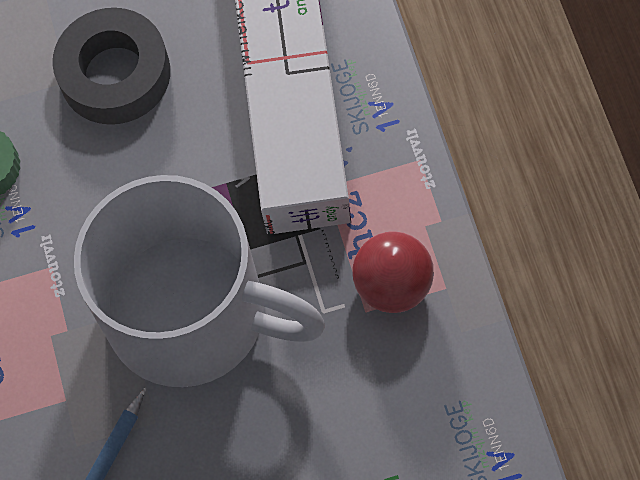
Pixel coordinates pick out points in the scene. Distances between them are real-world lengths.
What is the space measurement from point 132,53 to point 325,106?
0.122 metres

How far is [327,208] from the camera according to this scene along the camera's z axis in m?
0.796

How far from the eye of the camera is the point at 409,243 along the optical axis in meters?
0.773

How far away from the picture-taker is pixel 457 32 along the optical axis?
1.872 m

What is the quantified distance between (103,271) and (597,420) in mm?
1005

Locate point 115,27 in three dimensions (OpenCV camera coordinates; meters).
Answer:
(-0.108, -0.112, 0.847)

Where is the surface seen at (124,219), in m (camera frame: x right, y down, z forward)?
(-0.094, -0.010, 0.772)

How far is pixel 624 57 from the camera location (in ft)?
5.489

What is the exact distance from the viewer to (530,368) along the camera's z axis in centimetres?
171.6

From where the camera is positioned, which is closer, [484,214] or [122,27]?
[122,27]

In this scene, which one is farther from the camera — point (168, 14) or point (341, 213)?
point (168, 14)

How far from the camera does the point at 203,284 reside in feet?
2.645

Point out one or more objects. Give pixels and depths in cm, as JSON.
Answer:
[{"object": "ball", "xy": [393, 272], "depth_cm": 76.6}]

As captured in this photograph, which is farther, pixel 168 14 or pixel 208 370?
pixel 168 14

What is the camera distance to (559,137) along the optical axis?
5.952ft

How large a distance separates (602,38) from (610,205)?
0.185 meters

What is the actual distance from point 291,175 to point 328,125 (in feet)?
0.107

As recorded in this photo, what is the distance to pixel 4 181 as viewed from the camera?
0.828 metres
